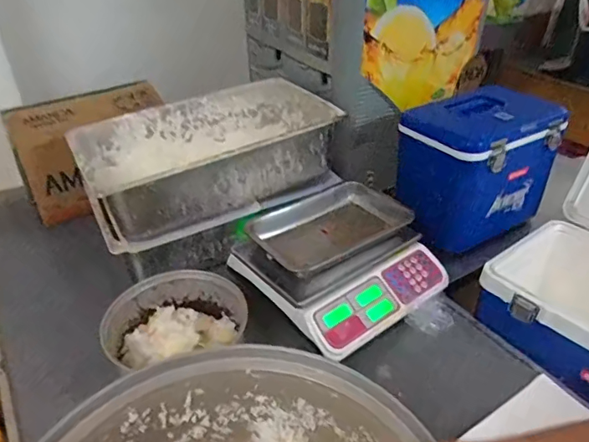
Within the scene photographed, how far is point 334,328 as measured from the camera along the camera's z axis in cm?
87.6

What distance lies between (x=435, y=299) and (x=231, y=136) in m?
0.640

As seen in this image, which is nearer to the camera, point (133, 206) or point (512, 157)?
point (133, 206)

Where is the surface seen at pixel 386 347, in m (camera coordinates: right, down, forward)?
(0.169, 0.231, 0.901)

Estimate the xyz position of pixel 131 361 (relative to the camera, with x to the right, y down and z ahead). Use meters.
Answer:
(-0.280, 0.241, 0.850)

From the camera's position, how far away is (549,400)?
81.4 cm

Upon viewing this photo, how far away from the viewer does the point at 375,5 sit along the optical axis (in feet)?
3.434

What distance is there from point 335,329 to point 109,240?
18.90 inches

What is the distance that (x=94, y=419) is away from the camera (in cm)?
57.3

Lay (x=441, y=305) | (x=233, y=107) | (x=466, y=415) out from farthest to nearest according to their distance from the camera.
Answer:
(x=233, y=107), (x=441, y=305), (x=466, y=415)

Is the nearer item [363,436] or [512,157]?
[363,436]

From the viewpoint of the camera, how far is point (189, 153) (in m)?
1.218

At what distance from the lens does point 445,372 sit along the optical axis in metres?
0.891

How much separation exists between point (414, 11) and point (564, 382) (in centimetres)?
80.5

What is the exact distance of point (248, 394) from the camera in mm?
676

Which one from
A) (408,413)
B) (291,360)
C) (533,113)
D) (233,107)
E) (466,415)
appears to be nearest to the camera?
(408,413)

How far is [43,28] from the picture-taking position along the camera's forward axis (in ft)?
5.696

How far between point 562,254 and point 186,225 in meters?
0.767

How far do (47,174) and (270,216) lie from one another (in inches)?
22.64

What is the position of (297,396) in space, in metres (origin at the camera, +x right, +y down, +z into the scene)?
(0.004, 0.236, 0.666)

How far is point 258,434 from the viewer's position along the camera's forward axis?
2.317 ft

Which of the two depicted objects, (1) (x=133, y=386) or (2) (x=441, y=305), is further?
(2) (x=441, y=305)

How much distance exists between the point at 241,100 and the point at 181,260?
441mm
